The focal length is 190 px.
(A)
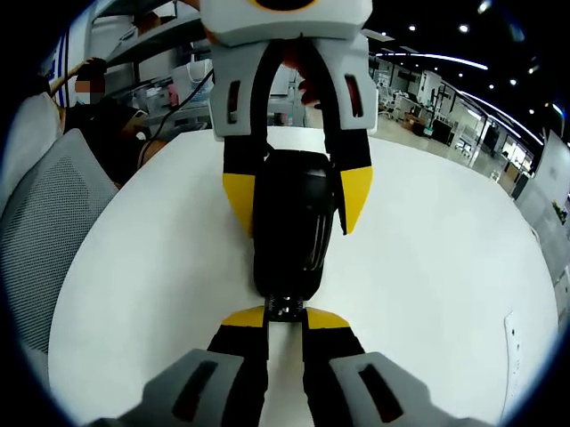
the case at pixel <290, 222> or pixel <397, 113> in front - The case at pixel <290, 222>
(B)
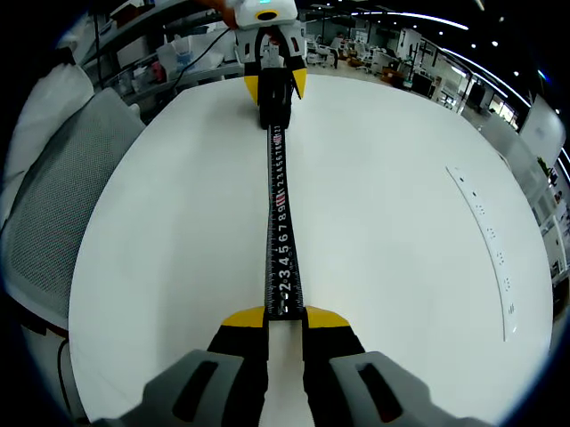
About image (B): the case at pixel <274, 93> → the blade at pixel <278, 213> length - 16.3 cm
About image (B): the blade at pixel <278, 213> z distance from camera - 16.1 cm
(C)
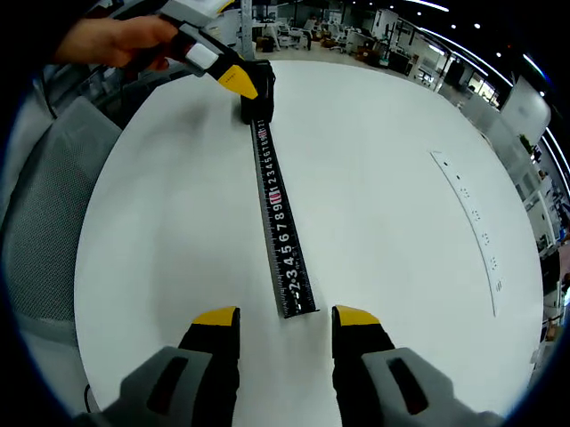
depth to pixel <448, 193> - 20.5 cm
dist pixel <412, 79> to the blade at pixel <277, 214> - 503.3 cm
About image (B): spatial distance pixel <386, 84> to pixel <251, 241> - 477.8 cm
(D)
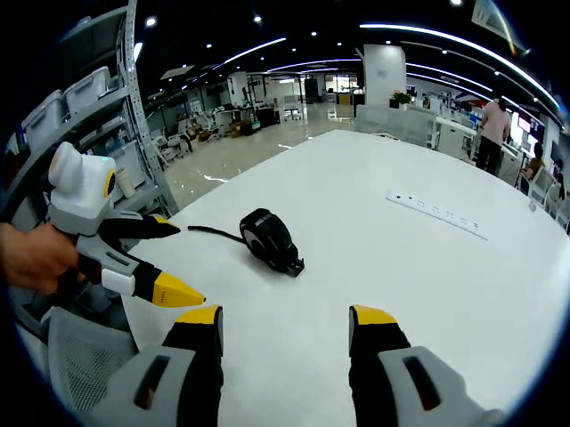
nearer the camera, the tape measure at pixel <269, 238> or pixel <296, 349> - Pixel <296, 349>
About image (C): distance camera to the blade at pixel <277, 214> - 15.8 cm
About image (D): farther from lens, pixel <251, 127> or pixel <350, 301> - Pixel <251, 127>
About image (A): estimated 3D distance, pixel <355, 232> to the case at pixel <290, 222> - 10.7 cm
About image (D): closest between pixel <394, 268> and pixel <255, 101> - Pixel <394, 268>
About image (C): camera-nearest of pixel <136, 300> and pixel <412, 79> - Pixel <136, 300>
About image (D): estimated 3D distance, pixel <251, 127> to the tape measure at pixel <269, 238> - 484.8 cm
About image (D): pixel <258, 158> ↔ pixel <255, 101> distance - 330.6 cm
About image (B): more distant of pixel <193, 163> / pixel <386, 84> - Pixel <386, 84>
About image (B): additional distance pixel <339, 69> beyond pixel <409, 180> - 313.0 cm
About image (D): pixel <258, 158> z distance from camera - 295.1 cm
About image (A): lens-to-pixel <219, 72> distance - 7.7 cm
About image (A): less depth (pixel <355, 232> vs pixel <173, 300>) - Pixel <173, 300>
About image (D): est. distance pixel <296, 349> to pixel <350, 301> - 9.7 cm
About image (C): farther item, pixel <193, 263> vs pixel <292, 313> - Pixel <193, 263>
